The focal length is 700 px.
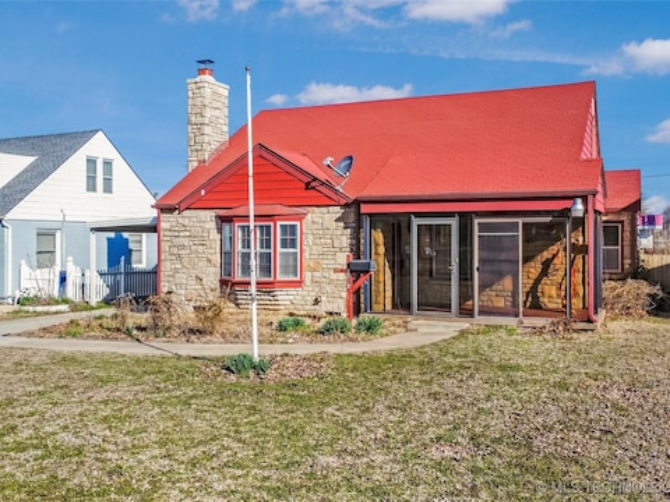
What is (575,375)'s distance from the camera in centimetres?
1010

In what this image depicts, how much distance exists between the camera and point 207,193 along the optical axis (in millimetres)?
17884

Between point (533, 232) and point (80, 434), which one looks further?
point (533, 232)

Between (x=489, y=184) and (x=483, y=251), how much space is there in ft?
4.83

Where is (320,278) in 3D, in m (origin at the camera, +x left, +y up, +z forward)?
(0.35, -0.65, 16.80)

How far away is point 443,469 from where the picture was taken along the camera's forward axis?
6.01 meters

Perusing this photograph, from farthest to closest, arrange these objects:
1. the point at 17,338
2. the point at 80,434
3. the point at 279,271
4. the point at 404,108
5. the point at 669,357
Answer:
the point at 404,108, the point at 279,271, the point at 17,338, the point at 669,357, the point at 80,434

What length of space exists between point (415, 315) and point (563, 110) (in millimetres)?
6972

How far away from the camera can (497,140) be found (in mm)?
17894

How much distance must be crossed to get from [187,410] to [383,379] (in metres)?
2.90

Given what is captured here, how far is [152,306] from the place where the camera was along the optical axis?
46.7ft

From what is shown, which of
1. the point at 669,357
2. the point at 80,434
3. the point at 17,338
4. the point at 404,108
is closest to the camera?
the point at 80,434

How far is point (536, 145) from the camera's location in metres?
17.1

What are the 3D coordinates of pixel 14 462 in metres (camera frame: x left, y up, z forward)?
(2.85, -1.88, 6.13)

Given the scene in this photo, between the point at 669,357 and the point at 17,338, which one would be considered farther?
the point at 17,338

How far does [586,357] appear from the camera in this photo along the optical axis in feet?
38.1

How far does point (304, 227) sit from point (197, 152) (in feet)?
16.1

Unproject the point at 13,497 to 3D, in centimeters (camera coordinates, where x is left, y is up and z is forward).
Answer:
(248, -190, 531)

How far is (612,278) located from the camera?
2266 cm

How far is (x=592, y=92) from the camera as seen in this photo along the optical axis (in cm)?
1899

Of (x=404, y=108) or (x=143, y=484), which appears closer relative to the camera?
(x=143, y=484)

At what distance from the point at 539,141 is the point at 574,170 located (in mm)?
2016

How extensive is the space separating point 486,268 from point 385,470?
1009cm
